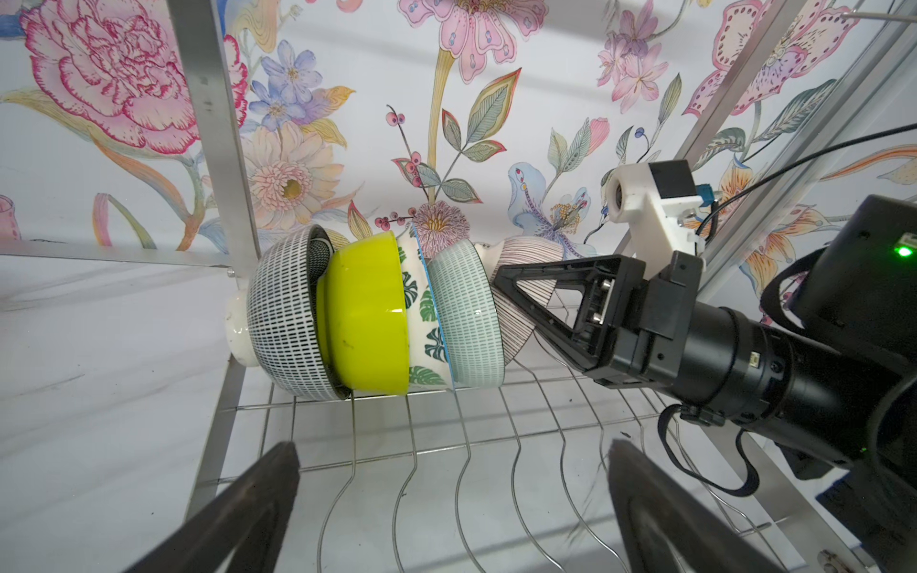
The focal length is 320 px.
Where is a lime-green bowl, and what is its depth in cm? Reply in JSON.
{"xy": [366, 318], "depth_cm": 18.7}
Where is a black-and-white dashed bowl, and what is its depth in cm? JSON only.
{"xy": [282, 318], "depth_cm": 17.2}
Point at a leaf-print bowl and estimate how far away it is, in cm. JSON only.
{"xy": [419, 306], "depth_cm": 19.0}
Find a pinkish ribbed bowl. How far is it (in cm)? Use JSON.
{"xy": [514, 328], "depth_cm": 22.2}
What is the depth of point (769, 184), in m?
0.46
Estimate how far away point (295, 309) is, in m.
0.17
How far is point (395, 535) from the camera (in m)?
0.21
